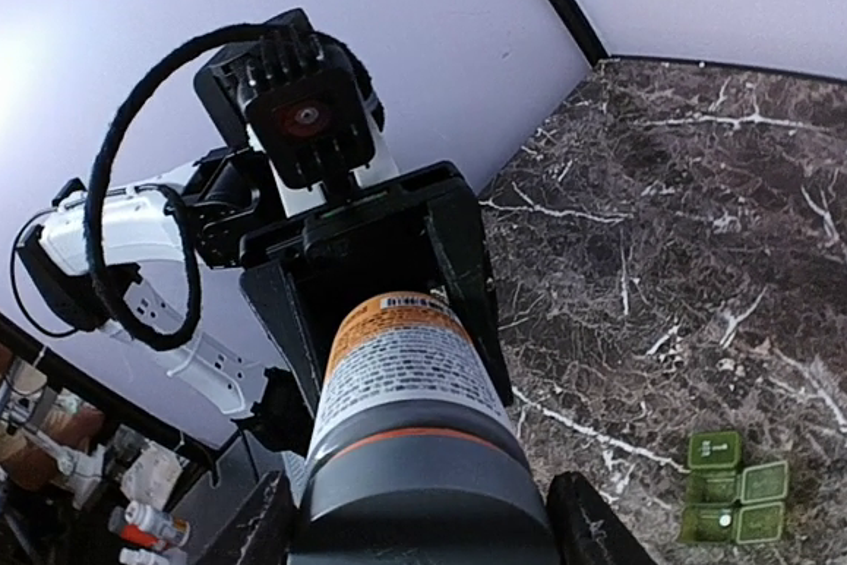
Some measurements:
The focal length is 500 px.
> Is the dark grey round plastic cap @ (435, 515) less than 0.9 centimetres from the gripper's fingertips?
no
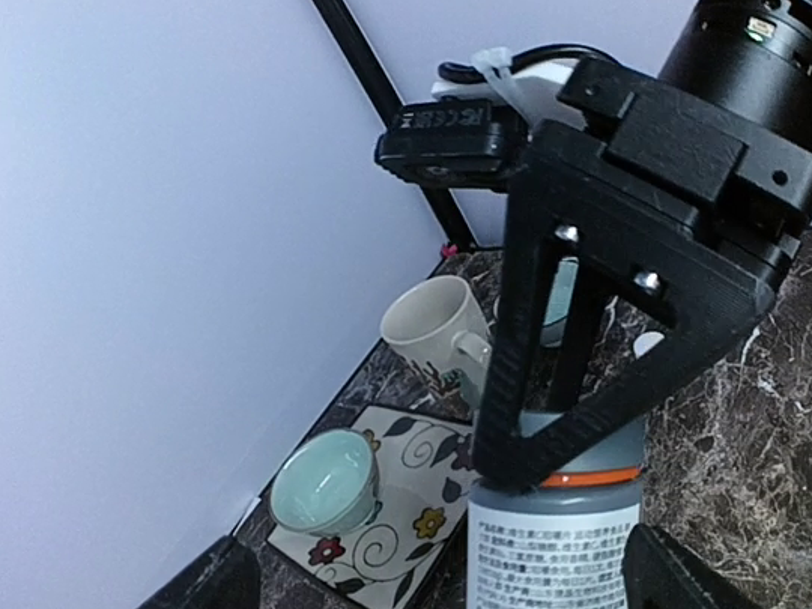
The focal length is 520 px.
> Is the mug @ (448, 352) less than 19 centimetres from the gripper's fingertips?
no
